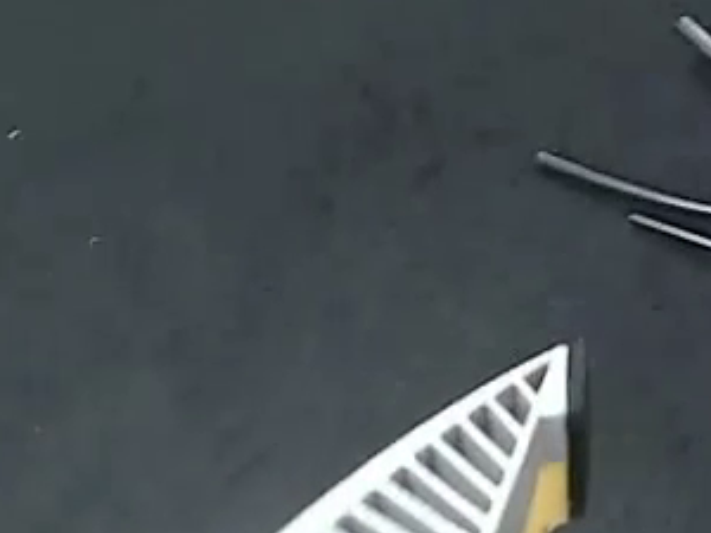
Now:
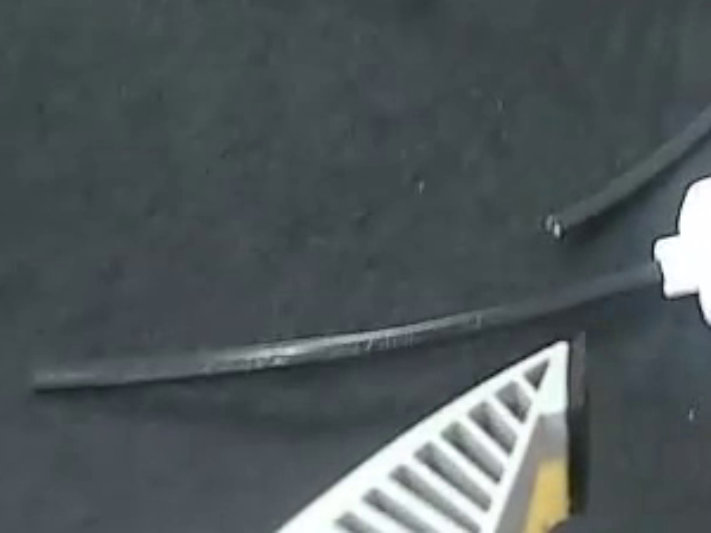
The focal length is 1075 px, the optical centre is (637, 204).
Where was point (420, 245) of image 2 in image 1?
out of view
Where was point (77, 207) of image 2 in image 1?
[532, 61]
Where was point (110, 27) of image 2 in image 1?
out of view
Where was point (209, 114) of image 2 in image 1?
out of view
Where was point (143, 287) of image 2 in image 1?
[593, 132]
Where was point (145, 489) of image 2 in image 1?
[615, 301]
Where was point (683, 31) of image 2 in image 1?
out of view
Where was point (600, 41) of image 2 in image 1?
out of view
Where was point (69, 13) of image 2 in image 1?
out of view
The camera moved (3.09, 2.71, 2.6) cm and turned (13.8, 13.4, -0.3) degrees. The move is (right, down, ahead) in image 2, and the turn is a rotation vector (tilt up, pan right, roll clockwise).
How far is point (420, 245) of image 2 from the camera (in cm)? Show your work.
Same point in image 1: out of view, so can't triangulate
Depth: about 23.2 cm
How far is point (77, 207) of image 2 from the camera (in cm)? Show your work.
Same point in image 1: (532, 61)
Lens distortion: small
With the camera's turn undone = (532, 61) rotated by (-13.8, -13.4, 0.3) degrees = (267, 321)
Disparity in x = 267 - 77 = 190 px
Pixels from centre = 267 - 637 = -370 px
Depth = (focal length * move right - pixels from centre * move ahead) / disparity = (1075 * 3.09 - (-370) * 2.6) / 190 = (3321.75 - (-962)) / 190 = 4283.75 / 190 = 22.5 cm
